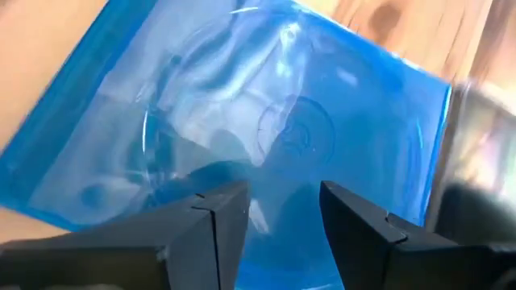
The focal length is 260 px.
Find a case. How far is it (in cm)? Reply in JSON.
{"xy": [266, 121], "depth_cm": 11.3}
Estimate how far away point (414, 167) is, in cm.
12.5
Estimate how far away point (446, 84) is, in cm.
13.8
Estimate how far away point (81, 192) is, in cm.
9.4
